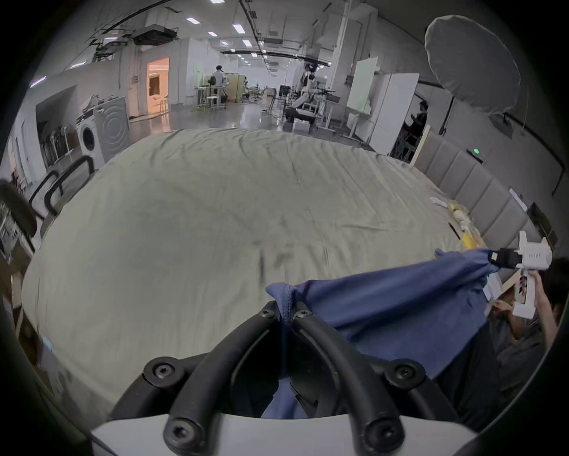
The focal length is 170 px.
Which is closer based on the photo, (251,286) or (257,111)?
(251,286)

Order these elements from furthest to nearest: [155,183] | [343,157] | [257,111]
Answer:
[257,111] > [343,157] > [155,183]

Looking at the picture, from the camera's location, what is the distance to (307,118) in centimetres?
327.0

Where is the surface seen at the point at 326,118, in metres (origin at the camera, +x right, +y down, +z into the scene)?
(1.084, -2.881, 3.710)

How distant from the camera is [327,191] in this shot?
456 mm

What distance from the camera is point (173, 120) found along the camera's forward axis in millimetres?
3075

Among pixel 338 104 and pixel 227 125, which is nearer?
pixel 227 125

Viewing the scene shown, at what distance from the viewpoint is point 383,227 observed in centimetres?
39.3

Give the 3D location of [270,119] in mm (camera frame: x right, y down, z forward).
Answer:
(-347, -2699, 3600)

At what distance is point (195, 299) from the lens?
0.662 feet

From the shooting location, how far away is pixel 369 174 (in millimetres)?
639

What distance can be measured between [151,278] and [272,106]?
5808 millimetres

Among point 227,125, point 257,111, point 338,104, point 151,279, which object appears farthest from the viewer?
point 257,111

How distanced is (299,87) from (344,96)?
1964 mm

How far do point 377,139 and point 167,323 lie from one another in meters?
3.752

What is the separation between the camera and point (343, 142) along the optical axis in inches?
116.71

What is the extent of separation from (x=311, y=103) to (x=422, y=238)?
410.3 cm

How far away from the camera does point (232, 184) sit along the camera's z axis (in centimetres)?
40.3

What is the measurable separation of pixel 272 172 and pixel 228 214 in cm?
21.5

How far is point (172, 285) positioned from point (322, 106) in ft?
15.578

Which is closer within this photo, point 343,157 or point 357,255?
point 357,255

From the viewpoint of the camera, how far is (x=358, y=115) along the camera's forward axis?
3352mm

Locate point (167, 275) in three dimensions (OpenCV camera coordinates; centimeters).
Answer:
(-18.1, 7.2, 21.5)
